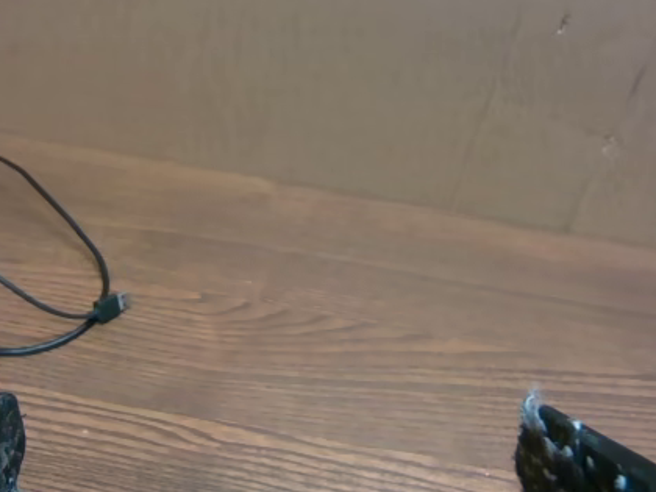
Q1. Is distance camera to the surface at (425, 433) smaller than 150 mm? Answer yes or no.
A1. No

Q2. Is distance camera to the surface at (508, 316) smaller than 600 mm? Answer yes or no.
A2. Yes

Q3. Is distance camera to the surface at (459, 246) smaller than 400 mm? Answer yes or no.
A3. No

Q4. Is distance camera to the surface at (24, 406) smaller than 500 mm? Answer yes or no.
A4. Yes

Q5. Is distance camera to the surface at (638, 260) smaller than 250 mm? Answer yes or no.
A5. No

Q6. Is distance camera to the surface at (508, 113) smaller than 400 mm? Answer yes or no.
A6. No

